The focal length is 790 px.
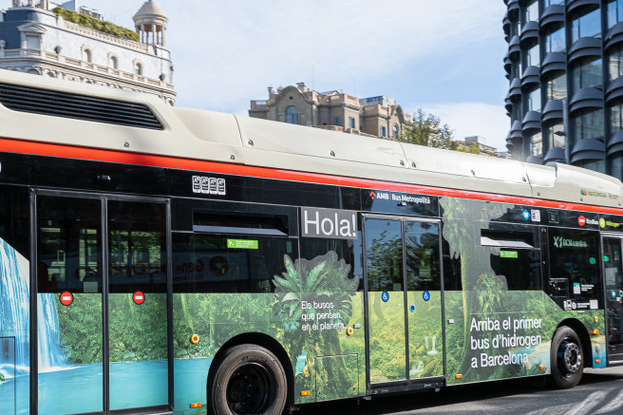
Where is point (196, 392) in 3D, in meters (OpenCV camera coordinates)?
(-1.10, 1.75, 7.41)

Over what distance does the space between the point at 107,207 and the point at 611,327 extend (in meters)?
8.63

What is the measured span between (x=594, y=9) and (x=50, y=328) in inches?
1681

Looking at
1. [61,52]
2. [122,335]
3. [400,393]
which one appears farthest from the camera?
[61,52]

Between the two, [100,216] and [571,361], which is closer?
[100,216]

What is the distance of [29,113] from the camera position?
6670 mm

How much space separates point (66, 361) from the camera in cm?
651

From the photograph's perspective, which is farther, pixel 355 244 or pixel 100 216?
pixel 355 244

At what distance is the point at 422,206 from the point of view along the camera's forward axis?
981cm

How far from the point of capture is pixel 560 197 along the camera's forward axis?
11.9 m

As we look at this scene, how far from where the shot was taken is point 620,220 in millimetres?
12892

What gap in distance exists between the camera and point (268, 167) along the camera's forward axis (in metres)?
8.32

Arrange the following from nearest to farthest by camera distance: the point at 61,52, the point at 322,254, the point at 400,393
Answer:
the point at 322,254
the point at 400,393
the point at 61,52

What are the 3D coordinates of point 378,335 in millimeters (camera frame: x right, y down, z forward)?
(761, 1470, 9088)

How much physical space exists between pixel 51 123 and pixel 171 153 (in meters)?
1.21

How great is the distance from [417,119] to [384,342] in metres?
43.6

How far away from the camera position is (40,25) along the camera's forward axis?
68.1 m

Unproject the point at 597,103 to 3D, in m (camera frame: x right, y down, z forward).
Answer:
(15.03, -5.44, 42.68)

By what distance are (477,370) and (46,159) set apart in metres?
6.21

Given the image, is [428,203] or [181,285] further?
[428,203]

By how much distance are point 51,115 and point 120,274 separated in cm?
152

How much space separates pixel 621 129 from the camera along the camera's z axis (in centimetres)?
4116

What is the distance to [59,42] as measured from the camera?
231 feet
